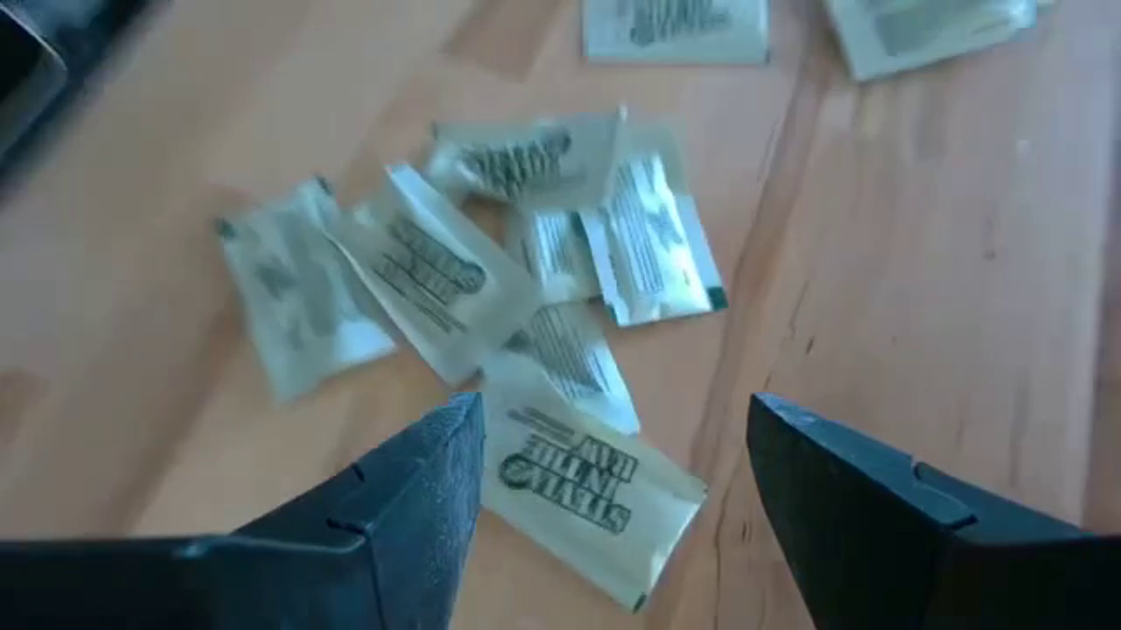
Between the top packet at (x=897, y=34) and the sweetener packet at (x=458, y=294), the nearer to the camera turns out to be the sweetener packet.
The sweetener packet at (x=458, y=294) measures 3.4cm across.
